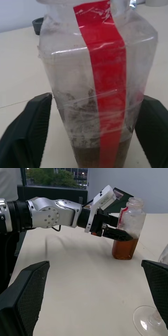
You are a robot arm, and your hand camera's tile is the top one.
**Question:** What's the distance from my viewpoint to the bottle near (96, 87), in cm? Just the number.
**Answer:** 6

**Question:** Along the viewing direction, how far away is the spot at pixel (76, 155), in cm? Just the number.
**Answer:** 8

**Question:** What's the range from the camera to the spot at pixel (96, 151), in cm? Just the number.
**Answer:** 7

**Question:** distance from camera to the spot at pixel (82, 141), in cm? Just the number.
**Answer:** 7

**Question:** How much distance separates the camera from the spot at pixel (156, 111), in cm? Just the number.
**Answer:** 7

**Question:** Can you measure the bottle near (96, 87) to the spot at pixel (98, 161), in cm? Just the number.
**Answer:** 5

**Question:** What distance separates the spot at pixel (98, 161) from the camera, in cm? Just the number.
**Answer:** 8

